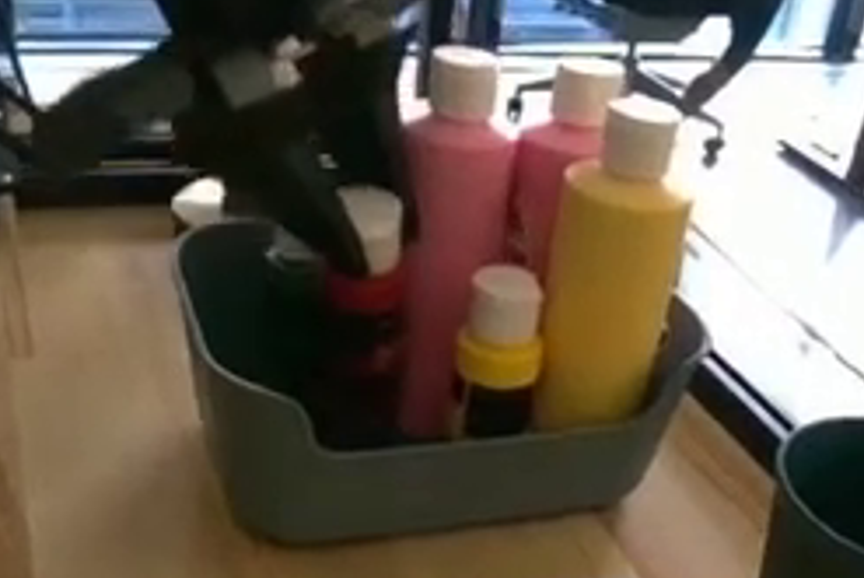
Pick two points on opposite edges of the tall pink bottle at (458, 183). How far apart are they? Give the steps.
Physical size ≈ 13.3 cm
Edges: (454, 391), (462, 48)
Size in pixels = √((462 − 454)² + (391 − 48)²) = 343 px
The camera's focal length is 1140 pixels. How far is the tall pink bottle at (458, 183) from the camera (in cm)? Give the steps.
Distance from the camera = focal length × physical size / size in pixels = 1140 × 13.3 / 343 = 44.2 cm
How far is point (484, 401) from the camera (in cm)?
44.3
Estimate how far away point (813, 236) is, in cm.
302.2
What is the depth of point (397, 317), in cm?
45.1
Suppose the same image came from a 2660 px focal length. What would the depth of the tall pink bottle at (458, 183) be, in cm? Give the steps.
Distance from the camera = focal length × physical size / size in pixels = 2660 × 13.3 / 343 = 103.1 cm
